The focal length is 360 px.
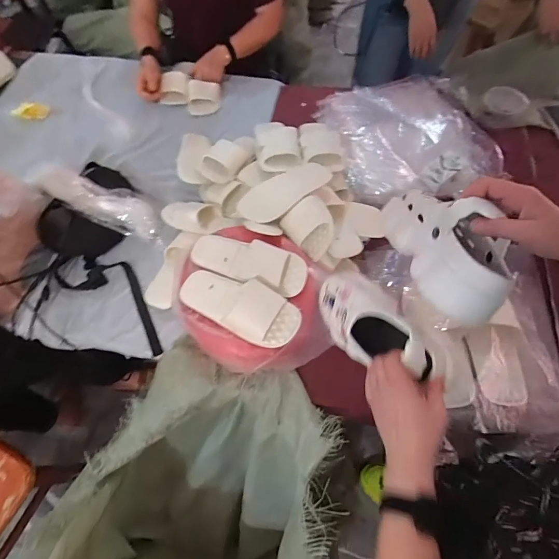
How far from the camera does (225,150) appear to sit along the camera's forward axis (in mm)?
964

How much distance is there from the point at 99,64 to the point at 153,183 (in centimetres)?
57.7

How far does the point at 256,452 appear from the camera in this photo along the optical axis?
0.776 metres

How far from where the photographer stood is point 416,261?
0.498 m

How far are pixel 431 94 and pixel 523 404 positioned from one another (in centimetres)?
93.2

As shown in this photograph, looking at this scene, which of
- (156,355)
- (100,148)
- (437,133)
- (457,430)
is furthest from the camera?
(100,148)

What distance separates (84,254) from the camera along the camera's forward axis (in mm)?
892

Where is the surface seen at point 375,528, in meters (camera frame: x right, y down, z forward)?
(0.331, 0.856, 1.243)

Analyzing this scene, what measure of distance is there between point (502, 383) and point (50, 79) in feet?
5.183

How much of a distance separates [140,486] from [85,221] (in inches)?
28.15

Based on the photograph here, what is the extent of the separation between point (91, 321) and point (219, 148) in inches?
21.10

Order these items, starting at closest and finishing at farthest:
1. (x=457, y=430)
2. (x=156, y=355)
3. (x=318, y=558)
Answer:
(x=318, y=558) → (x=457, y=430) → (x=156, y=355)

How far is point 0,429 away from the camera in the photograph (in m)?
1.226

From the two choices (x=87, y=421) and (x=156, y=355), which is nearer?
(x=156, y=355)

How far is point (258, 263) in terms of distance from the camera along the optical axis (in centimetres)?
72.9

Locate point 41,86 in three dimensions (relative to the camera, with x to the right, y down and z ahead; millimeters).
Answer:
(-802, -651, 1219)

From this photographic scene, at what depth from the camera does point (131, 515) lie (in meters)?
0.952

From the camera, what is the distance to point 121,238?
921mm

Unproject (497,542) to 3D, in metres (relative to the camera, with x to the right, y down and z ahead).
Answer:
(0.170, 0.206, 0.283)

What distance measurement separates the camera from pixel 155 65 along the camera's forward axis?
117.2cm

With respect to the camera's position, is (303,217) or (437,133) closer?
(303,217)

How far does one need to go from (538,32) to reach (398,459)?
1592 mm

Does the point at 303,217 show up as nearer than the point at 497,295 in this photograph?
No
